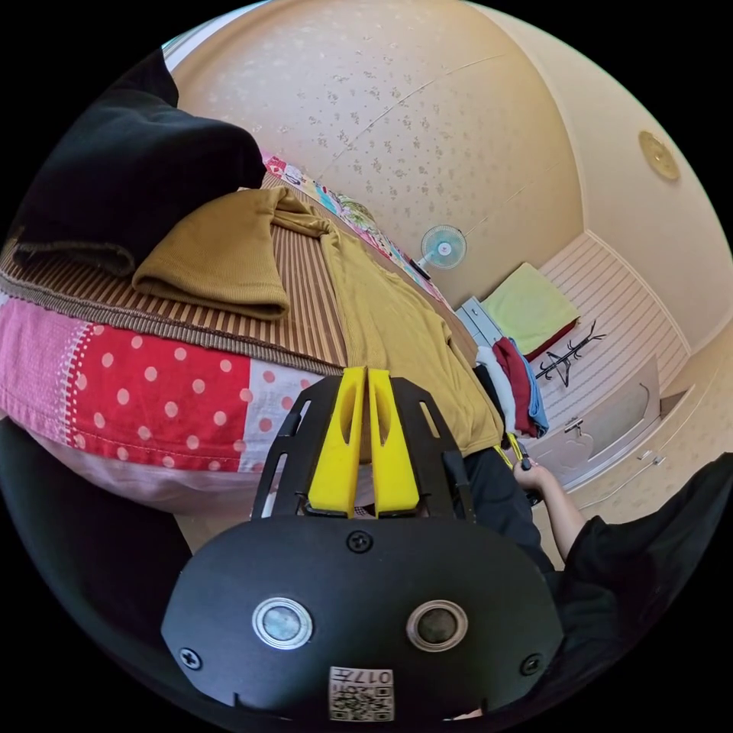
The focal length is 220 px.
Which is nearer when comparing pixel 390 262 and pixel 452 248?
pixel 390 262

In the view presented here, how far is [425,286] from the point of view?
1212 mm

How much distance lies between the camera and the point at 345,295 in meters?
0.281

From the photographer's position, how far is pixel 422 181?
114.1 cm

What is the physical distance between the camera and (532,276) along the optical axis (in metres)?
1.800

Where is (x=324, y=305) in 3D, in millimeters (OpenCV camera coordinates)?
(-52, -80, 244)

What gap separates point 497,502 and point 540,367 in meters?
2.141

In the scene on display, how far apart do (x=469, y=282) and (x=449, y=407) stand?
216.4cm

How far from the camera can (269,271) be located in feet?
0.571

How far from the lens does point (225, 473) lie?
0.115 m

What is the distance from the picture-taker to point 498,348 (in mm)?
756

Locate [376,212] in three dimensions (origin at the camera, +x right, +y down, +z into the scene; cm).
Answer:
(5.1, -114.7, 129.8)

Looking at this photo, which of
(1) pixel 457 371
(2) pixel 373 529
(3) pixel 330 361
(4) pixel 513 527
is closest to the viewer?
(2) pixel 373 529

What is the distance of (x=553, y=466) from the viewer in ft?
4.815

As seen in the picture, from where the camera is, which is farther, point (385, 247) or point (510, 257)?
point (510, 257)

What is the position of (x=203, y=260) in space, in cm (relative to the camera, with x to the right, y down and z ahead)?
(-13.7, -9.3, 13.2)

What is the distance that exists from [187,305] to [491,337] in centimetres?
229.4

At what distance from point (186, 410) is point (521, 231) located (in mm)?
2613

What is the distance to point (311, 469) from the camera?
0.069 m

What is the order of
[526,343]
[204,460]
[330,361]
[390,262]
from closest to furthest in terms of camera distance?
[204,460] < [330,361] < [390,262] < [526,343]

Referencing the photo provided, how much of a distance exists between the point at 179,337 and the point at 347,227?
83.2 centimetres

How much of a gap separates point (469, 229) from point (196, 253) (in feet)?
6.771

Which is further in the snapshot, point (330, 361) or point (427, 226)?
point (427, 226)
